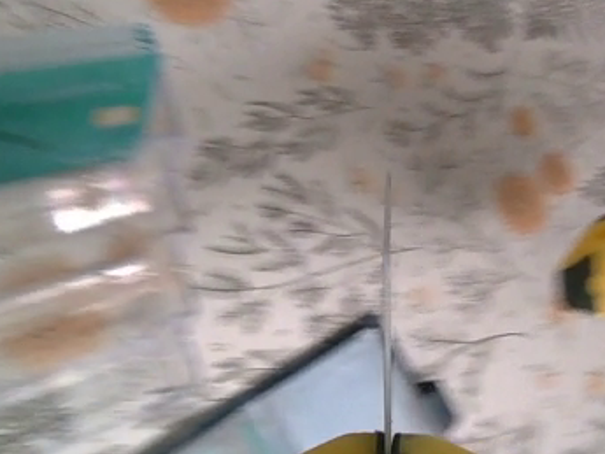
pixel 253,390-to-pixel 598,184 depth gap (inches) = 5.1
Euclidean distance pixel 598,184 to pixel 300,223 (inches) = 8.6
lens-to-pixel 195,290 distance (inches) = 11.8
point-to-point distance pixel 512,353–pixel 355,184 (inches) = 4.9
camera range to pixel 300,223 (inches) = 13.0
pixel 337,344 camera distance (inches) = 12.5
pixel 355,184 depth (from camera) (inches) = 13.8
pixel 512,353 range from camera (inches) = 14.2
